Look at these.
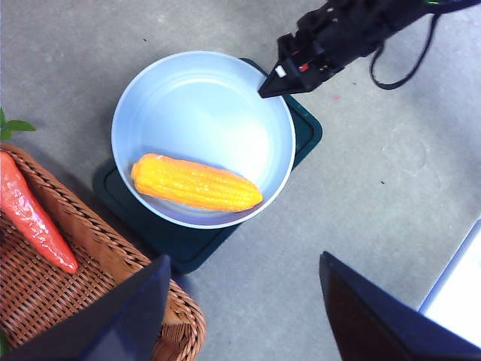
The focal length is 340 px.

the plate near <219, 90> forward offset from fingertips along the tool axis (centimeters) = 35
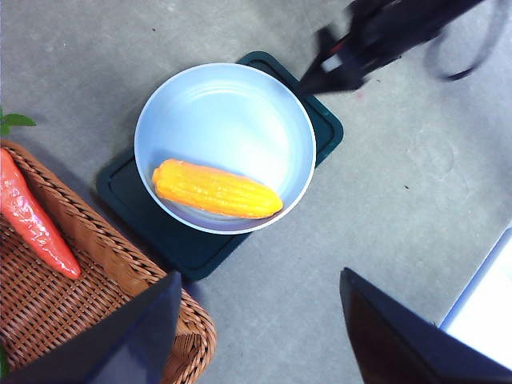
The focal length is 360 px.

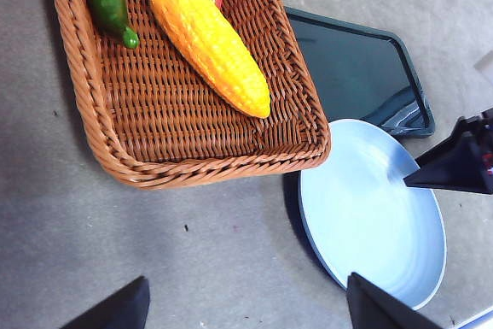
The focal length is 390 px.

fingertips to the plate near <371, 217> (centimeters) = 32
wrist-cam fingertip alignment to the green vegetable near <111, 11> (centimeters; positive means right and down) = [-10, -9]
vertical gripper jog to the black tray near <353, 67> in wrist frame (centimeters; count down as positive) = -5
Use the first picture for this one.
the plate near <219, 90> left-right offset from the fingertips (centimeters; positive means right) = -4
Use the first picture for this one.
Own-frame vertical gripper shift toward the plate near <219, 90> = up
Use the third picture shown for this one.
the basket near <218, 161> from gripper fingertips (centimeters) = 15
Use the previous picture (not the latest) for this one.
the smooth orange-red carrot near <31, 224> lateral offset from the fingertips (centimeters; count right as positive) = -21
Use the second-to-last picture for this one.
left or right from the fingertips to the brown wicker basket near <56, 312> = left
